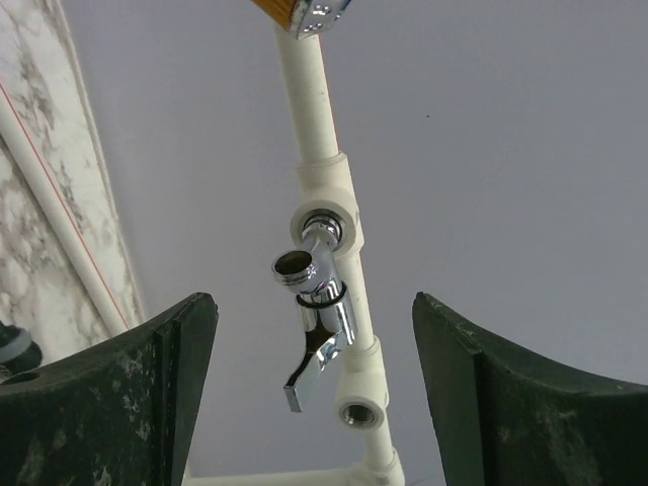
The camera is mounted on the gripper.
Seen from the camera, of point [87, 85] and point [586, 27] the further one is point [87, 85].
Seen from the camera, of point [146, 394] and point [456, 309] the further one is point [456, 309].
Point [462, 227] lies at roughly fifty-six centimetres from the camera.
The depth of point [174, 41] is fifty-six centimetres.
The distance from point [87, 85] to point [580, 240] is seventy-five centimetres.
From where the picture was taken, point [580, 240] is about fifty-four centimetres away.
